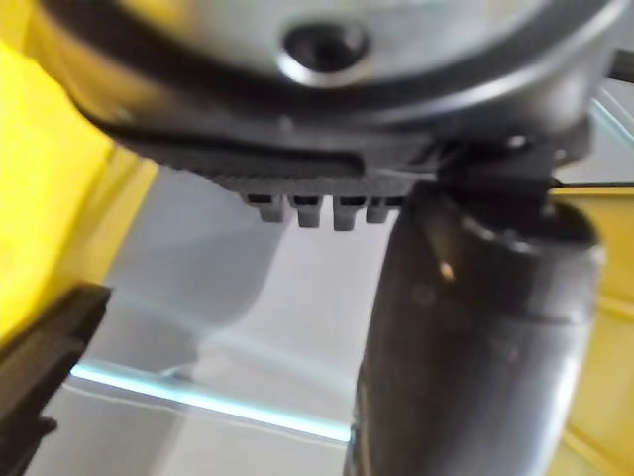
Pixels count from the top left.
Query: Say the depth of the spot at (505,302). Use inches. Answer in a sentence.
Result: Seen from the camera, the spot at (505,302) lies at a depth of 1.9 in.
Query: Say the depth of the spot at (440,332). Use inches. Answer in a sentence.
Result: Seen from the camera, the spot at (440,332) lies at a depth of 2.1 in.
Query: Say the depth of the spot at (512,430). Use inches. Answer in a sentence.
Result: Seen from the camera, the spot at (512,430) lies at a depth of 2.1 in.
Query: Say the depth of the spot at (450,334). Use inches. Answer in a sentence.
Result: Seen from the camera, the spot at (450,334) lies at a depth of 2.0 in.
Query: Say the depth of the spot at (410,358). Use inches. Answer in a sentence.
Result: Seen from the camera, the spot at (410,358) lies at a depth of 2.3 in.
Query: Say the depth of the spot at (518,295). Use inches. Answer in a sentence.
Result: Seen from the camera, the spot at (518,295) lies at a depth of 1.8 in.
